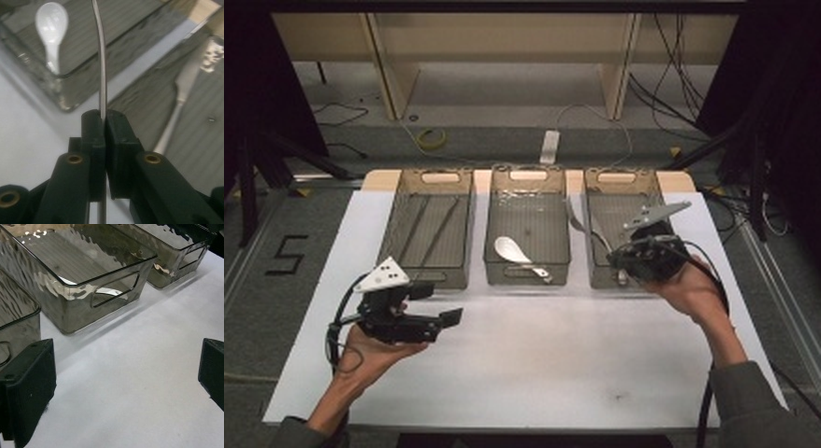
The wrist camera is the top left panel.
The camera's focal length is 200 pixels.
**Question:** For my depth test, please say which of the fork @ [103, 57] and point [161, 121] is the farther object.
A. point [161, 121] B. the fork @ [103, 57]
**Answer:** A

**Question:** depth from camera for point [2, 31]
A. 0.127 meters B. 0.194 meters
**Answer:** B

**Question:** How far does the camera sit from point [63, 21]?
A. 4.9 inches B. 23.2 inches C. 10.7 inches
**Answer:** C

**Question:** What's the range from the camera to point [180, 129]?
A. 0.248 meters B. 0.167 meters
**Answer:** A

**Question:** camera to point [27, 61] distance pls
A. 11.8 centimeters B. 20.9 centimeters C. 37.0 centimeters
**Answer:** B

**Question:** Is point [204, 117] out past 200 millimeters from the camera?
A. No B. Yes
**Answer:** B

